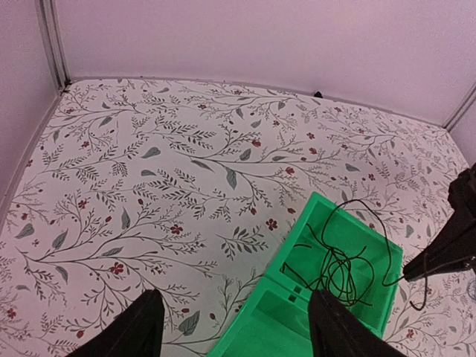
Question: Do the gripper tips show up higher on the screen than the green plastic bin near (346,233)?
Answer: no

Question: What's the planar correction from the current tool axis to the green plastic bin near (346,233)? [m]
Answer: 0.134 metres right, 0.101 metres down

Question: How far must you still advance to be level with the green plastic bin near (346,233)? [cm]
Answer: 16.5 centimetres

